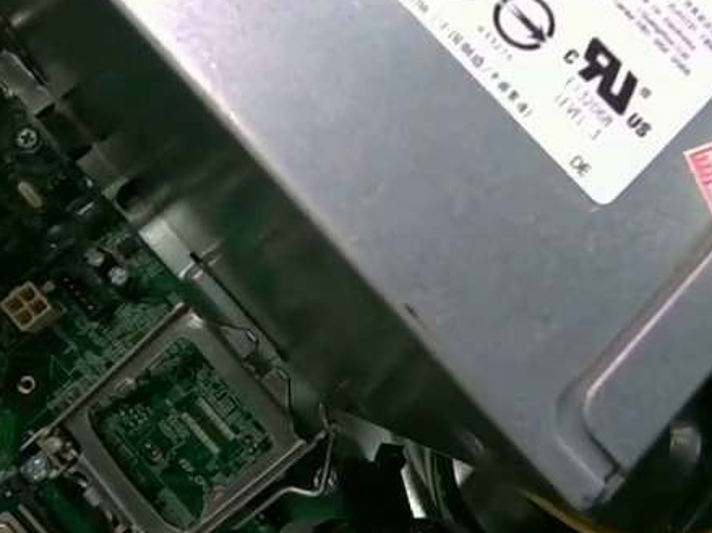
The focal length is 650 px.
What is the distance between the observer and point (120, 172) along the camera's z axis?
0.194 metres

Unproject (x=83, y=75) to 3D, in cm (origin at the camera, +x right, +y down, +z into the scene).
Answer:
(-4.6, -3.2, 10.4)

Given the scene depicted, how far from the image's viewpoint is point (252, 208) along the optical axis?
0.069 metres

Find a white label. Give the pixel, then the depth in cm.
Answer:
(560, 31), 5.8 cm

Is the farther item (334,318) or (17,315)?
(17,315)

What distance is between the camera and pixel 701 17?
2.39 inches

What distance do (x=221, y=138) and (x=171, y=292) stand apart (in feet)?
0.453

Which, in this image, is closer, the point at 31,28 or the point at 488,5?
the point at 488,5

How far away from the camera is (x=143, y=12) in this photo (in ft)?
0.170

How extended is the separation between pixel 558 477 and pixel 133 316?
154mm

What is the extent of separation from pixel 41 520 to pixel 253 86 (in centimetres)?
16.0

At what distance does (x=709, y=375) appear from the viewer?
5.5cm

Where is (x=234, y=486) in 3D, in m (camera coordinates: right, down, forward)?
(-0.034, 0.061, 0.181)

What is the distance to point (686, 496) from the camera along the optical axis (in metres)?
0.214

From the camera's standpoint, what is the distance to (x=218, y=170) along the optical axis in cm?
6.9

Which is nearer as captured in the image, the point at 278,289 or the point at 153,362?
the point at 278,289

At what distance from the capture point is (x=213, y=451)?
182mm

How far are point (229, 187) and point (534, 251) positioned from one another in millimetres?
34
